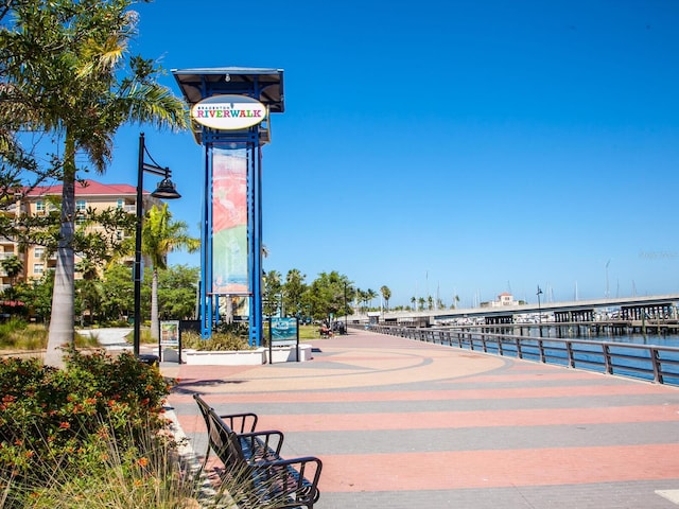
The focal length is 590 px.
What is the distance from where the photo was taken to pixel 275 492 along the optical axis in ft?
15.2

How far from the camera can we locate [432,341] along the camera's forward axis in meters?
38.4

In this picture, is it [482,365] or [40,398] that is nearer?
[40,398]

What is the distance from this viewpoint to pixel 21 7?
16.9ft

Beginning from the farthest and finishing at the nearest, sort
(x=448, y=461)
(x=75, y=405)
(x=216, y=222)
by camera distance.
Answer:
1. (x=216, y=222)
2. (x=448, y=461)
3. (x=75, y=405)

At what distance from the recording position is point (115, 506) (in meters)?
3.75

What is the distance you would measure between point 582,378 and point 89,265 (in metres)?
12.7

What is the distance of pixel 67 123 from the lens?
6020 millimetres

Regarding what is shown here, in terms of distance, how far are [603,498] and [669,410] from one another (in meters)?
5.66

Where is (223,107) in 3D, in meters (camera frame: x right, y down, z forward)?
(-4.64, -5.87, 23.53)

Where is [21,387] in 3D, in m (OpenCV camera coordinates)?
(-3.27, 1.37, 6.06)

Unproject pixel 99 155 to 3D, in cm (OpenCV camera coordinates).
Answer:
(-598, -247, 1468)

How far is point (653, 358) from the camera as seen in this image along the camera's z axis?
13.5 m

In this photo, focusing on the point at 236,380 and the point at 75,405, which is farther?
the point at 236,380

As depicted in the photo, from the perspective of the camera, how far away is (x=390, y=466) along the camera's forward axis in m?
6.89

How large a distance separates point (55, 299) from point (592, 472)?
1033 cm

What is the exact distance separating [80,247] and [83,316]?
61.1m

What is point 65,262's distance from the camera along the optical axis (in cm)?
1134

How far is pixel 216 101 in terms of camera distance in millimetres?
23562

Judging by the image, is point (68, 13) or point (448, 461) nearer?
point (68, 13)

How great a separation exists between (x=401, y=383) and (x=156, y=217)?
80.6 feet

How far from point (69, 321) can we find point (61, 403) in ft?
22.3

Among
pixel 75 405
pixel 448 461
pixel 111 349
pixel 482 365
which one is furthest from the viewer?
pixel 111 349
